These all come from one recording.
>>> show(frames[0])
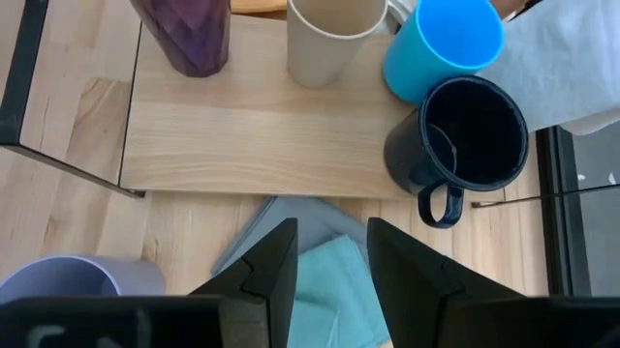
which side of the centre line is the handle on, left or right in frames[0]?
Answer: right
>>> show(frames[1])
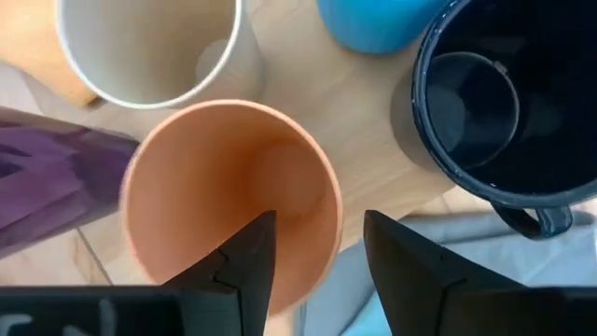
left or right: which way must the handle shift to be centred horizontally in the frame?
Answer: left
